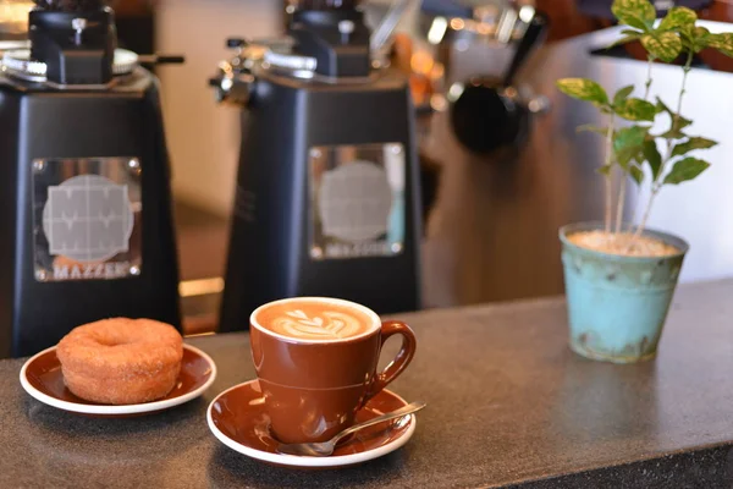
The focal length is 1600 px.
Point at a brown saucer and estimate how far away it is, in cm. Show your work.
Pixel: (258, 441)
Endpoints: (209, 422), (409, 437)
Apparent span = √((409 - 209)² + (437 - 422)²) = 201 px
Real span ≈ 14.4 cm
Distance = focal length × real span / apparent span = 1600 × 14.4 / 201 = 114.6 cm
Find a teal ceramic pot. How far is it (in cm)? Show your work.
Pixel: (617, 297)
Endpoints: (601, 223), (616, 362)
Apparent span = √((616 - 601)² + (362 - 223)²) = 140 px
Real span ≈ 11.8 cm
Distance = focal length × real span / apparent span = 1600 × 11.8 / 140 = 134.9 cm
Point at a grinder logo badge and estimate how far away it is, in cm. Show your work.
Pixel: (87, 220)
Endpoints: (82, 279), (92, 160)
Apparent span = √((92 - 82)² + (279 - 160)²) = 119 px
Real span ≈ 10.0 cm
Distance = focal length × real span / apparent span = 1600 × 10.0 / 119 = 134.5 cm
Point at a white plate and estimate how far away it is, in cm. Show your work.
Pixel: (65, 399)
Endpoints: (21, 384), (214, 379)
Apparent span = √((214 - 21)² + (384 - 379)²) = 193 px
Real span ≈ 14.6 cm
Distance = focal length × real span / apparent span = 1600 × 14.6 / 193 = 121.0 cm
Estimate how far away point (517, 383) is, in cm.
130.0
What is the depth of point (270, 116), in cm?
148.9
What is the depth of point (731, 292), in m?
1.569
